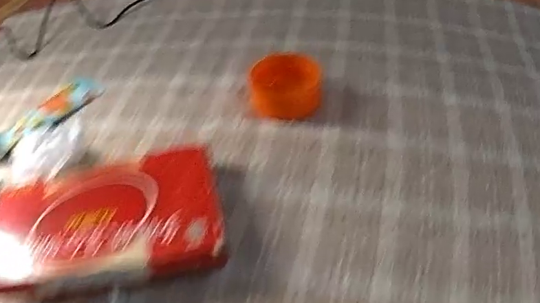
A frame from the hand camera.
Prompt: How far should the jaws open to grab the orange cup? Give it in inches.
Response: roughly 1.9 inches

Prompt: Which of the two, the red carton or the orange cup, is further from the camera?
Response: the orange cup

